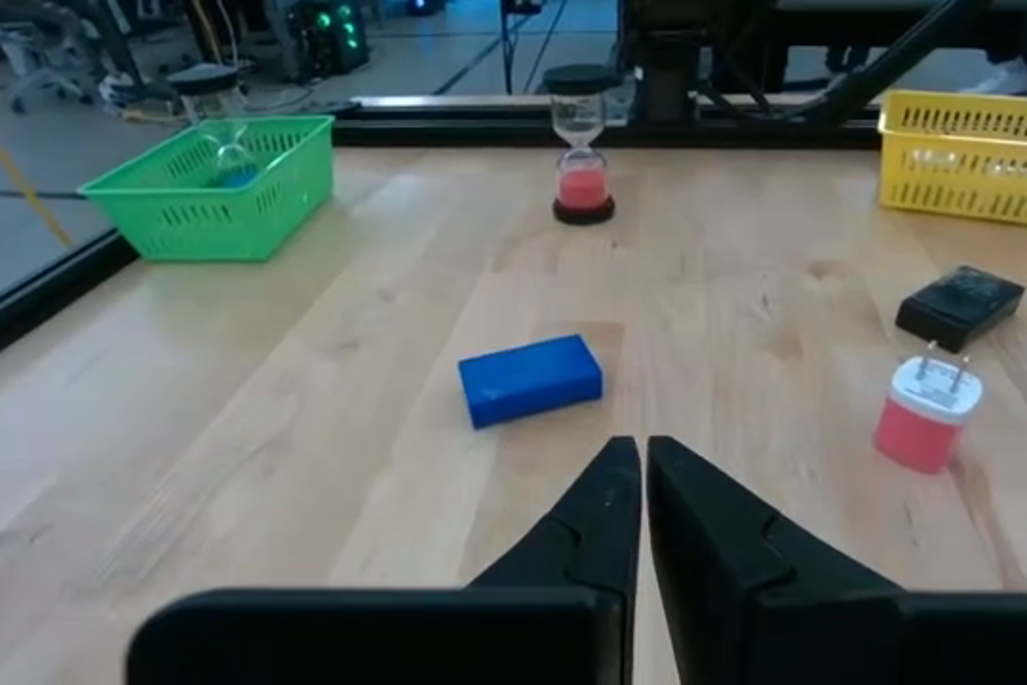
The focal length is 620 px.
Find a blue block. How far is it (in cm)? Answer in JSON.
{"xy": [529, 379], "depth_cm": 28.0}
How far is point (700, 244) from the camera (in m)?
0.410
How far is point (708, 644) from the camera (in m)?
0.072
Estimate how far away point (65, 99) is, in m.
3.911
